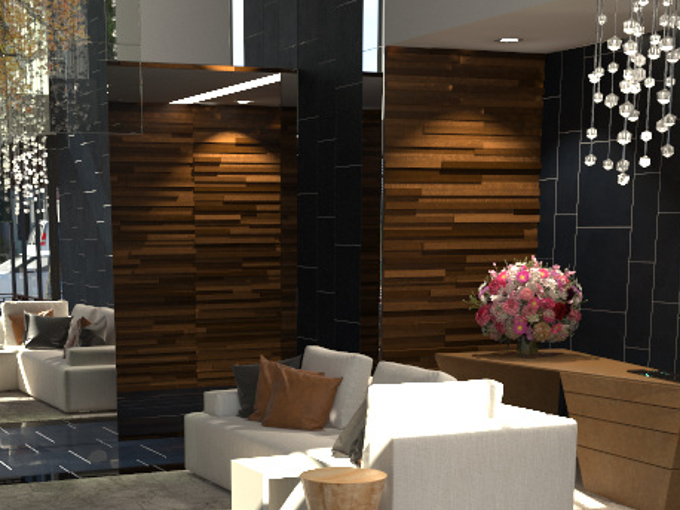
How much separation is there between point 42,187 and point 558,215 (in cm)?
372

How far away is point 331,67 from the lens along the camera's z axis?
32.2 feet

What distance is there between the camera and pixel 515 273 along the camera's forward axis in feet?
28.4

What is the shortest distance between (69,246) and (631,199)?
3.97m

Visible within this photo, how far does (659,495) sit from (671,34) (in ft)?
9.84

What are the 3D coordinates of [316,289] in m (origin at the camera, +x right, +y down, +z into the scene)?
(-0.18, 0.28, 10.06)

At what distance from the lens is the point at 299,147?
33.9ft

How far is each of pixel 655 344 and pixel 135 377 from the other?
593 cm

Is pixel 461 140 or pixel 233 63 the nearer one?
pixel 461 140

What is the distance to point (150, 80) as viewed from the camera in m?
11.0

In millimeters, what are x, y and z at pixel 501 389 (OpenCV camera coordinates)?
(792, 662, 6366)

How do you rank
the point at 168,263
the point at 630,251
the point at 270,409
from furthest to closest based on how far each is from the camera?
the point at 168,263 → the point at 630,251 → the point at 270,409

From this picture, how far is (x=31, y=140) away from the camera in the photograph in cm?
939

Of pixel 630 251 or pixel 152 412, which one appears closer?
pixel 630 251

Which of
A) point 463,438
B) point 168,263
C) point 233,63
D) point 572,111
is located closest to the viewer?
point 463,438

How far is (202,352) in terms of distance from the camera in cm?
1314

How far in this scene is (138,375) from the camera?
42.1ft

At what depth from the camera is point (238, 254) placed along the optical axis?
13.3 metres

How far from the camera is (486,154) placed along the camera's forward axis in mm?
9515

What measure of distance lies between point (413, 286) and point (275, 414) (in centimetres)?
197

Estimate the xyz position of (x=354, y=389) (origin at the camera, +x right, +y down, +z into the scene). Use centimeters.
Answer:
(9, 79, 763)

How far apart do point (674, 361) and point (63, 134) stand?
456cm

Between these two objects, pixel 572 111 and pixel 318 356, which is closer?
pixel 318 356
